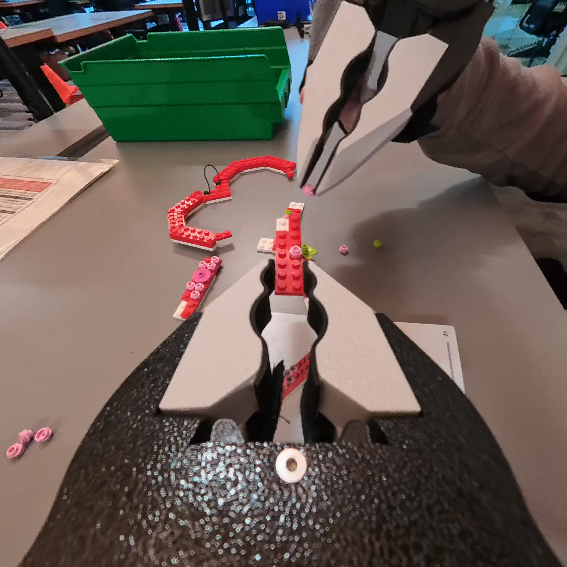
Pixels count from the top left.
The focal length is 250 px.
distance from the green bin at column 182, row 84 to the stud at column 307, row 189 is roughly 333 mm
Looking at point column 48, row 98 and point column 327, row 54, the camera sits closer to point column 327, row 54.
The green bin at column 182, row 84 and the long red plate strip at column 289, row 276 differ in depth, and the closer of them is the long red plate strip.
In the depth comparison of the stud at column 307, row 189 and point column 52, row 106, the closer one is the stud at column 307, row 189.
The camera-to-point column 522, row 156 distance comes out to 245 mm.
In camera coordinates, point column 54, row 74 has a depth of 2676 mm.
